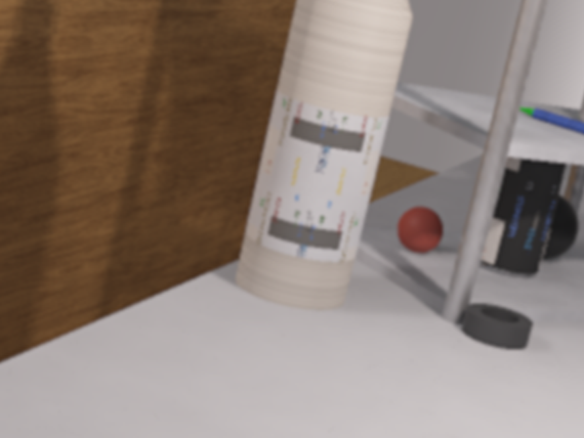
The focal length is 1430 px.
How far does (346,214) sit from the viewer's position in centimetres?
109.5

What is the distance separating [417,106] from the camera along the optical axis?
4.003 ft

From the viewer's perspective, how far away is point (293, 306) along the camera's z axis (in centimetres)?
110.3

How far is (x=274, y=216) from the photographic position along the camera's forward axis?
1.09 meters

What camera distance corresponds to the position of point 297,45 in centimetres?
107.5

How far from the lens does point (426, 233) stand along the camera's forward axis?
128.5 centimetres

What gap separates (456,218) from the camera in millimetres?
1544

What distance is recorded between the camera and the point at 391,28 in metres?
1.06
